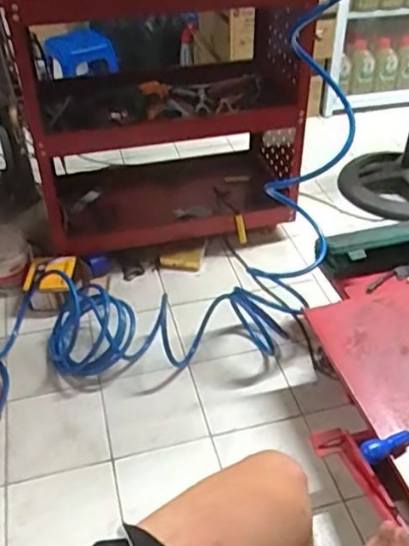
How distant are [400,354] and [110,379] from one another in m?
0.609

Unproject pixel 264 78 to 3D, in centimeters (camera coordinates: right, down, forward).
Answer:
(15.1, -49.3, 148.3)

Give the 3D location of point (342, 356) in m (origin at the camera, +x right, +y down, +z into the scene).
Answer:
(0.260, 0.157, 1.104)

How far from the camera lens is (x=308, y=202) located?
1.726m

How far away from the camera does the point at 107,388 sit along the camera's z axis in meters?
1.273

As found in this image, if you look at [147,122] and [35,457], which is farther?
[147,122]

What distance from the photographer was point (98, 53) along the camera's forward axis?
2.049m

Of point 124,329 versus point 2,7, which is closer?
point 2,7

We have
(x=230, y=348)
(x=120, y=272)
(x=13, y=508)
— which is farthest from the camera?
(x=120, y=272)

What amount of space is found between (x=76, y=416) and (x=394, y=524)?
0.656 m

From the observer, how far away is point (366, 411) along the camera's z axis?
40.06 inches

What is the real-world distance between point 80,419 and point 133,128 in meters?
0.635

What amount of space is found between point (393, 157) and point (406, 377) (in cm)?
95.3

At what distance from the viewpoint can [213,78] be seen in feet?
5.033

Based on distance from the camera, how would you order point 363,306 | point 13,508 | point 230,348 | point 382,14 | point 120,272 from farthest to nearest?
point 382,14, point 120,272, point 230,348, point 363,306, point 13,508

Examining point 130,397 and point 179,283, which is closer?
point 130,397

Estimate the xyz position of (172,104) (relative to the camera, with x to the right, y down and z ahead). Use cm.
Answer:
(-7.8, -40.5, 140.5)

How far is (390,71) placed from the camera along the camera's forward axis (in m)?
2.007

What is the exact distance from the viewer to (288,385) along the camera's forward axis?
4.169 ft

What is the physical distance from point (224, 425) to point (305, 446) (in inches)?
6.53

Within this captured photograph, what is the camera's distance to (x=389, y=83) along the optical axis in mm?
2027

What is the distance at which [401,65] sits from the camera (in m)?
1.990

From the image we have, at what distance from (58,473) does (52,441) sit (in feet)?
0.246
